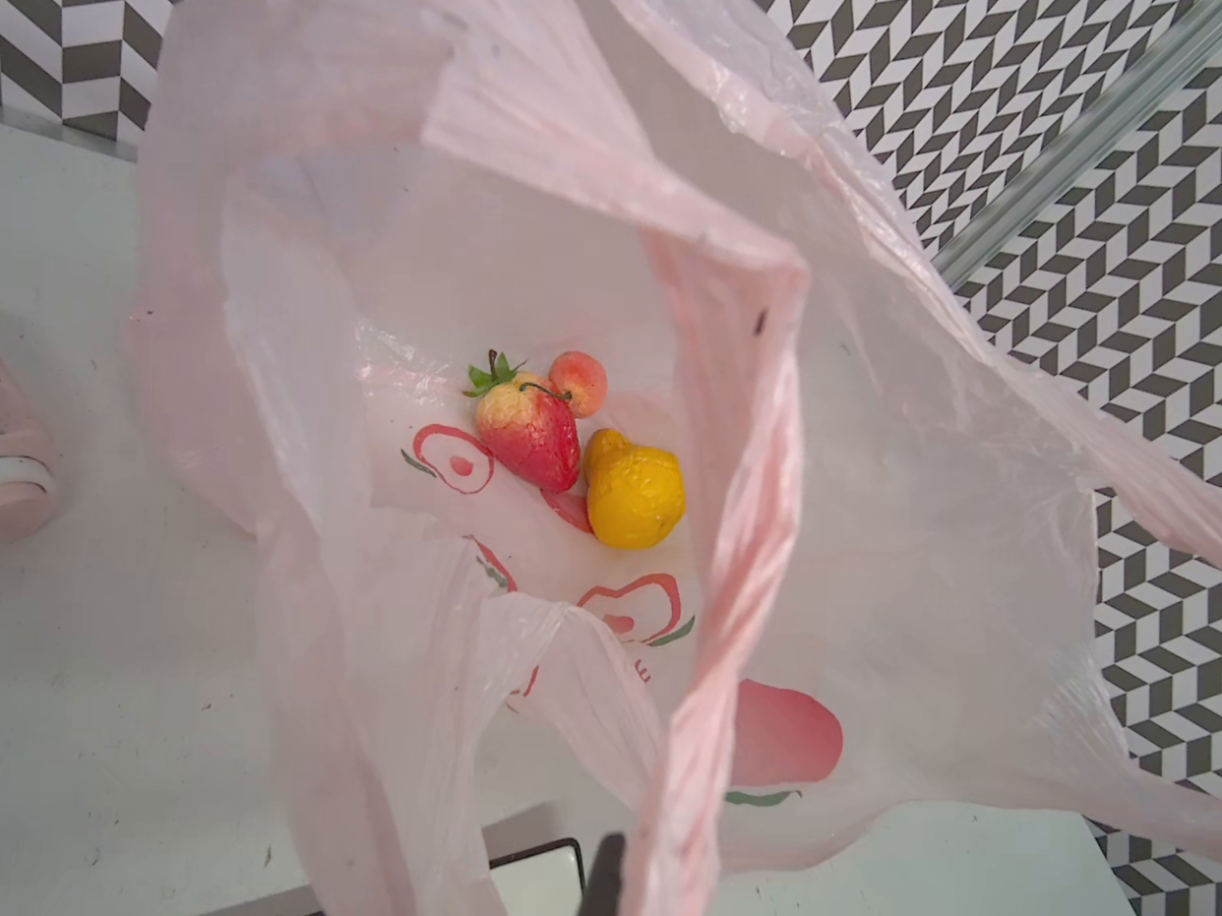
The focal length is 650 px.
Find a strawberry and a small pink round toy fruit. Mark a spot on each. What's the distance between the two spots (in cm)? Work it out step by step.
Strawberry: pixel (528, 430), depth ≈ 39.9 cm
Small pink round toy fruit: pixel (580, 381), depth ≈ 42.7 cm
Offset across the image ≈ 4.4 cm
Depth offset = 42.7 - 39.9 = 2.8 cm
Total distance = √(offset across the image² + depth offset²) = √(4.4² + 2.8²) = 5.2 cm
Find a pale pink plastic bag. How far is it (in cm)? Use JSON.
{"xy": [489, 131], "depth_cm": 7.7}
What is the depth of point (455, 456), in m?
0.390
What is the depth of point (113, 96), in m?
0.365
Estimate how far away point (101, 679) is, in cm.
24.8
